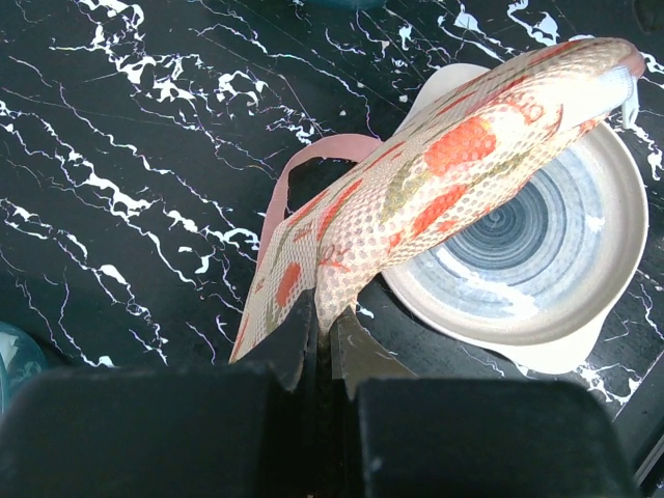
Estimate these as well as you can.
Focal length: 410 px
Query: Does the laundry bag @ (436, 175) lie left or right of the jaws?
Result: right
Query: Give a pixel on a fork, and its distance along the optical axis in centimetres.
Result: no fork visible
